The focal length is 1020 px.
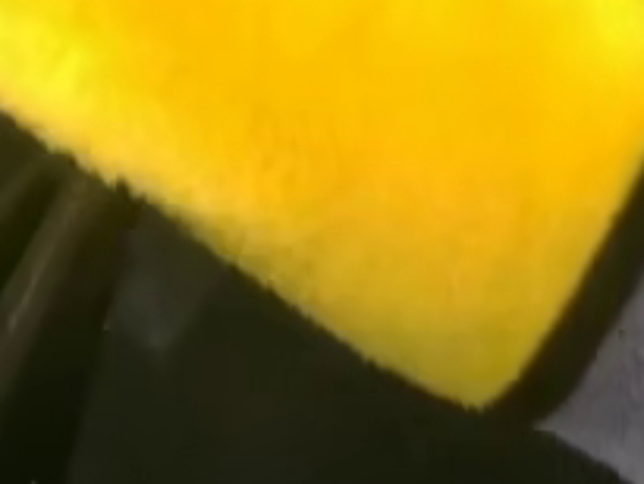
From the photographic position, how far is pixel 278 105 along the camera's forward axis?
0.126 m

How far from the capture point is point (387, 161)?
129mm

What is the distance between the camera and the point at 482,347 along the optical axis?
0.140m

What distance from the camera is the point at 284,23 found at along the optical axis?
12.7 cm

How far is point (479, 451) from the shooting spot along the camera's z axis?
172 mm

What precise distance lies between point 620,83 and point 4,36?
0.262 feet

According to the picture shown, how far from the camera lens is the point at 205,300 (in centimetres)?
16.4

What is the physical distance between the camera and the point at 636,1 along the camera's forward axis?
0.138 metres

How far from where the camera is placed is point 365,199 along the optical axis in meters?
0.129

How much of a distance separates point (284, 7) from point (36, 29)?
0.029 meters

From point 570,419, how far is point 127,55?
3.50 inches

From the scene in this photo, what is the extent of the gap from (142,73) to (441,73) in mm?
38

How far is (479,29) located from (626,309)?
0.054 meters

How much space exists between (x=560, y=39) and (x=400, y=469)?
77 millimetres

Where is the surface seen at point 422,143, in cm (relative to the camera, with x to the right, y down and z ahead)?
(1.3, -1.3, 13.0)

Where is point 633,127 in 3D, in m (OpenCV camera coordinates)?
(0.043, -0.016, 0.138)

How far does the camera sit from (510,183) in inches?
5.27

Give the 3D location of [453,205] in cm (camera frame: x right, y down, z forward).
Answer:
(1.7, -0.5, 13.2)
